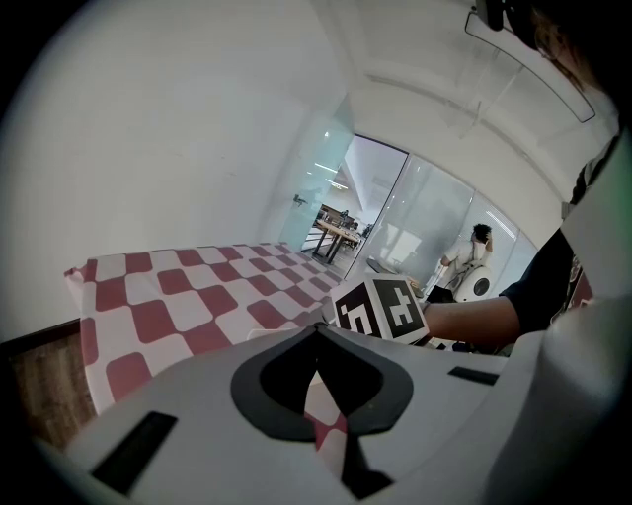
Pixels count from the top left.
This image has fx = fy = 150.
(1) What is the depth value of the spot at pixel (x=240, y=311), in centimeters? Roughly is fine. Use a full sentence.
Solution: The camera is separated from the spot at pixel (x=240, y=311) by 28 cm.
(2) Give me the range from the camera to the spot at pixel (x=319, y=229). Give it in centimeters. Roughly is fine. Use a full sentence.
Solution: The distance between the lens and the spot at pixel (x=319, y=229) is 359 cm.
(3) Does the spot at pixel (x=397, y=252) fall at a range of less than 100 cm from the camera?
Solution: no
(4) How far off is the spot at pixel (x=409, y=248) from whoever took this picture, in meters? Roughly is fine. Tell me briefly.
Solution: The depth of the spot at pixel (x=409, y=248) is 2.01 m.
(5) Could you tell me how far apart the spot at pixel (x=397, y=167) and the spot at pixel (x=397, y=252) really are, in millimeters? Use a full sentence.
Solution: The segment joining the spot at pixel (x=397, y=167) and the spot at pixel (x=397, y=252) has a length of 1351 mm.
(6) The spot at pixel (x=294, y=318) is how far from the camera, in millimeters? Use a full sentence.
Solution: The camera is separated from the spot at pixel (x=294, y=318) by 341 mm.
